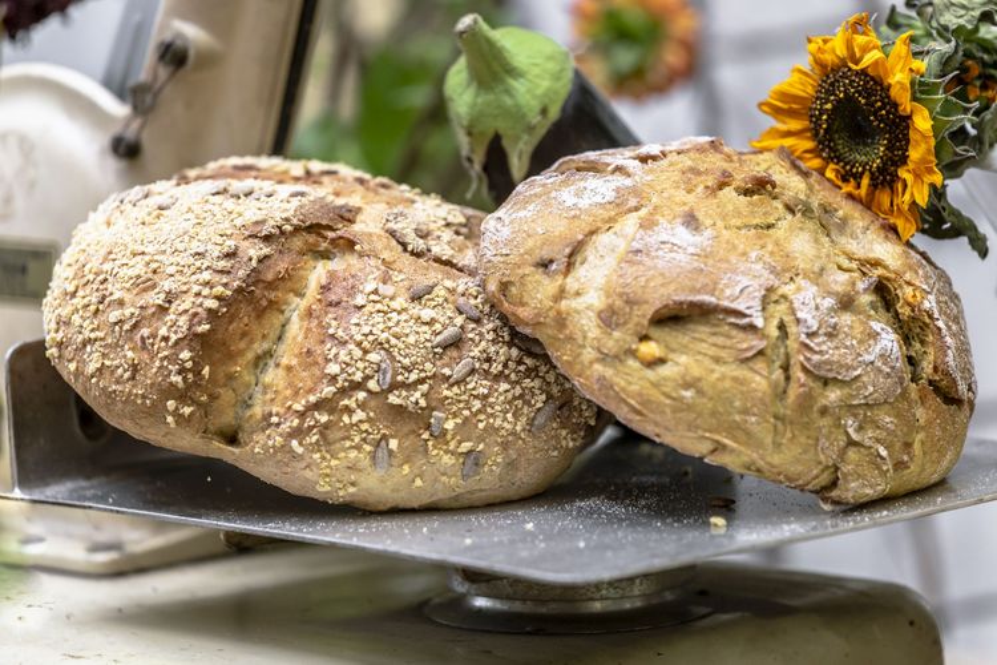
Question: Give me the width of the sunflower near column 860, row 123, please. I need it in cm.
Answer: 9.2 cm.

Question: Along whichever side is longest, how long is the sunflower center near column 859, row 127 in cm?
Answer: 5.4 cm.

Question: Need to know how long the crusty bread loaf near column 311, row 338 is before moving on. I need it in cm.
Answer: 23.2 cm.

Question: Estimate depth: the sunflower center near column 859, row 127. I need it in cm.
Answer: 80.9 cm.

